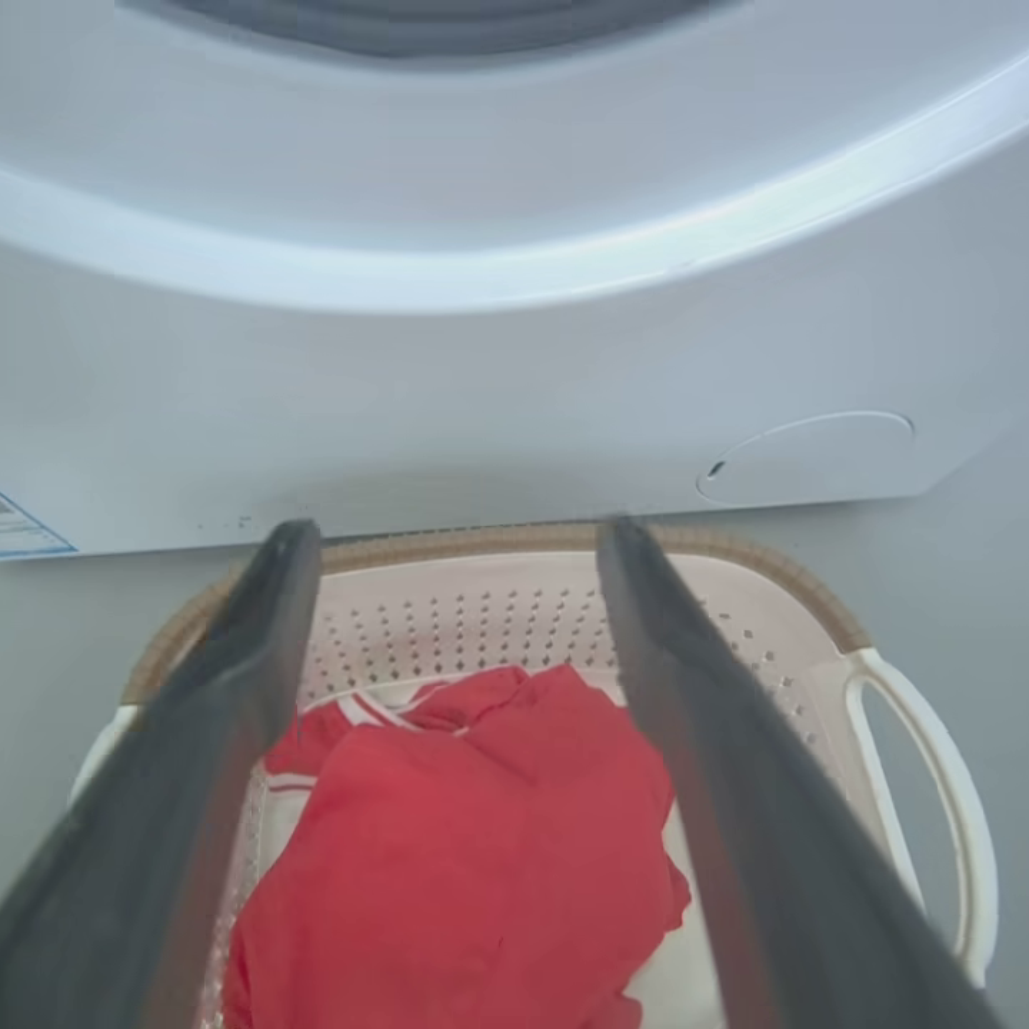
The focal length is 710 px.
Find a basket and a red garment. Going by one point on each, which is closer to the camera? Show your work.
Basket: pixel (445, 605), depth ≈ 34.3 cm
Red garment: pixel (470, 898), depth ≈ 27.5 cm
Compare the depths: 27.5 < 34.3
Closer to the camera: red garment
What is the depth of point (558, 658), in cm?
39.4
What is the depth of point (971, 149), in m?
0.211
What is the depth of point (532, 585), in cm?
33.1
